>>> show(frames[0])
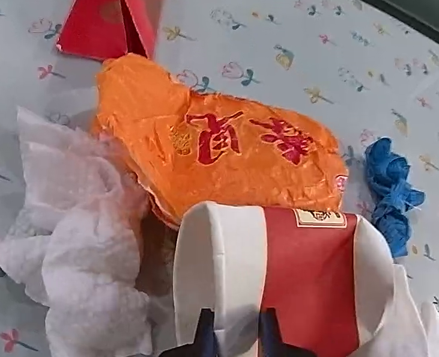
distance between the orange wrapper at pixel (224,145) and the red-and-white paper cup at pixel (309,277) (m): 0.071
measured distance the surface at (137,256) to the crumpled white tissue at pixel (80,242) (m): 0.025
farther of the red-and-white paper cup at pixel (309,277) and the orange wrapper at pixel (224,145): orange wrapper
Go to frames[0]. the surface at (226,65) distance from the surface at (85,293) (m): 0.155
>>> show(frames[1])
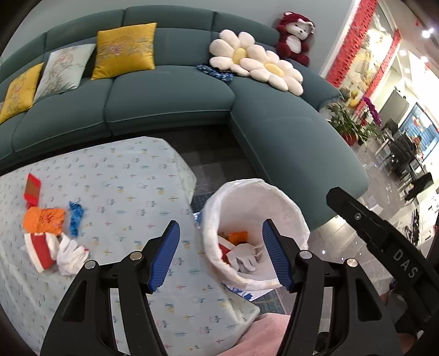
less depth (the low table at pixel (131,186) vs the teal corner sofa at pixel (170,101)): low table
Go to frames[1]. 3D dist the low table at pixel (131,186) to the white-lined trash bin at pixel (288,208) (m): 0.394
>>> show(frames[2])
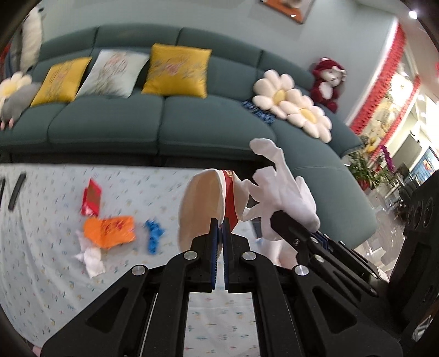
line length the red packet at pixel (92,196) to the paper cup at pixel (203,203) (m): 0.364
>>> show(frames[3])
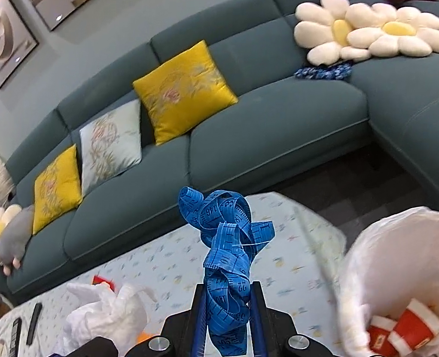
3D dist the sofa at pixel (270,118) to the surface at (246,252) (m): 0.871
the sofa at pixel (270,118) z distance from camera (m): 0.936
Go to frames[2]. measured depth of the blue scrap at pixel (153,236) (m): 0.351
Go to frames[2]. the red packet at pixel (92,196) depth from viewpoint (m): 0.338
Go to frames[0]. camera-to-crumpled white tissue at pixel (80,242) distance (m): 0.128
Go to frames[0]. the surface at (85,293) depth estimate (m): 0.125
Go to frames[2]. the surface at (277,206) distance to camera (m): 0.140
